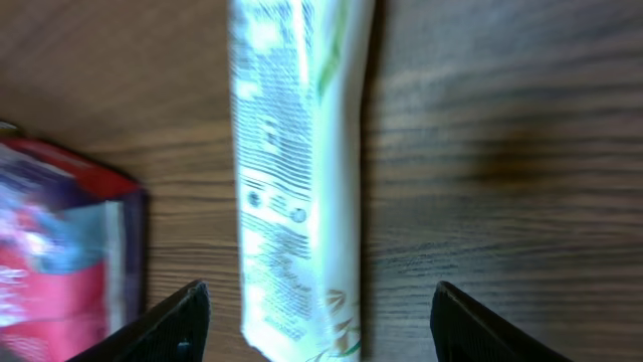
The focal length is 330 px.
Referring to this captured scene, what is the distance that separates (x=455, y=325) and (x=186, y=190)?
0.16m

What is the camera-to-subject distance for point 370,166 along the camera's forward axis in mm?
144

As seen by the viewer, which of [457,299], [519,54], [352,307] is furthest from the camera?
[352,307]

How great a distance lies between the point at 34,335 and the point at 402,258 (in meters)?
0.21

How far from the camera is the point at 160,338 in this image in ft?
0.22

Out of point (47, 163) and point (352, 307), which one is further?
point (47, 163)

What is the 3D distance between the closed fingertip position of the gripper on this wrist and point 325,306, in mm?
48

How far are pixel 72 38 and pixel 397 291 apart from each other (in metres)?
0.24

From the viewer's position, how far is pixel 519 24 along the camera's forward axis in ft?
0.37

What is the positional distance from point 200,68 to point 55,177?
0.10 meters

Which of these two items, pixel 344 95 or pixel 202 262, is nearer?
pixel 344 95

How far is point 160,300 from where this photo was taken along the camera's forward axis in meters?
0.22

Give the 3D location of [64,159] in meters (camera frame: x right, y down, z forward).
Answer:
(-0.157, -0.013, 0.200)

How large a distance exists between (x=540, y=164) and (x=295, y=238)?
98 mm

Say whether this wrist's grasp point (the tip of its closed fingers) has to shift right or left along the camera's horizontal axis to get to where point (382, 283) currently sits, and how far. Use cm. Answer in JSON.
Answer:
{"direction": "right", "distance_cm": 3.0}

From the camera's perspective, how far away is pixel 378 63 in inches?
5.26

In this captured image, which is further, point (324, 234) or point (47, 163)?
point (47, 163)

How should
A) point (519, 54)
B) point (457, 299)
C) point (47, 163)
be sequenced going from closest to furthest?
point (457, 299) < point (519, 54) < point (47, 163)

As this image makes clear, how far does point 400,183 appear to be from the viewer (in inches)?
5.53

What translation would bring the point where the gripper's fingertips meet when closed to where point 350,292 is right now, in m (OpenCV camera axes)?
(0.014, 0.014, 0.047)

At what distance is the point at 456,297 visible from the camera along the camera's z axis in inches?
3.15

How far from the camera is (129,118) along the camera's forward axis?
196 mm

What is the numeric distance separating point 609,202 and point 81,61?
0.28 metres

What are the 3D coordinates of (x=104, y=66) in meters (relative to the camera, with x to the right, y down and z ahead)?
(-0.129, -0.068, 0.195)

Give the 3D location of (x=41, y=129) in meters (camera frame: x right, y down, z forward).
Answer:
(-0.200, -0.036, 0.232)

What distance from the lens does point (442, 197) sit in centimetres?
13.5

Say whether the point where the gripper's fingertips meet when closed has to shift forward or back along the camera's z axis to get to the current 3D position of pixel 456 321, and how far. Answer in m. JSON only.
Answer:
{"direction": "back", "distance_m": 0.017}
